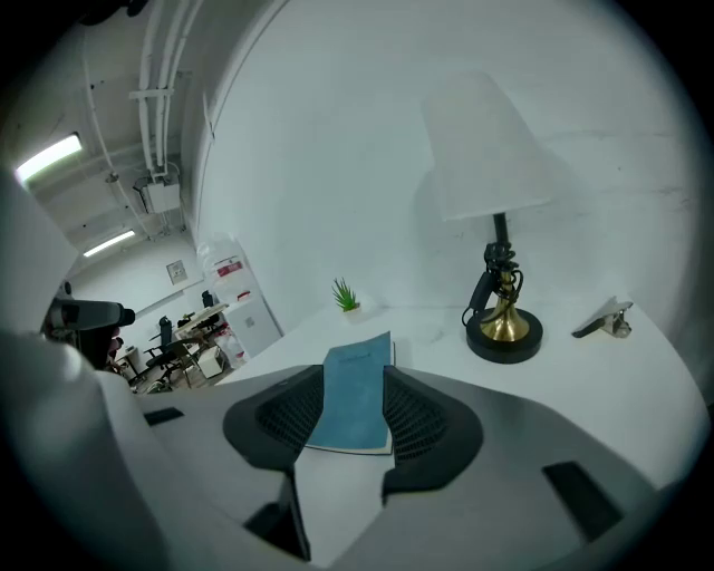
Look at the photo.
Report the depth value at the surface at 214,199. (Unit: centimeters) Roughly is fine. roughly 115 centimeters
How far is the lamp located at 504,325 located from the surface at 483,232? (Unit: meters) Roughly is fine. roughly 0.18 meters
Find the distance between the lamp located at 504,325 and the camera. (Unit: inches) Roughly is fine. roughly 8 inches
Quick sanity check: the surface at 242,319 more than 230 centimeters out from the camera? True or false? false
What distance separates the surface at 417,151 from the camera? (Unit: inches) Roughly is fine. roughly 11 inches
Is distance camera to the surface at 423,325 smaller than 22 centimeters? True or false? false
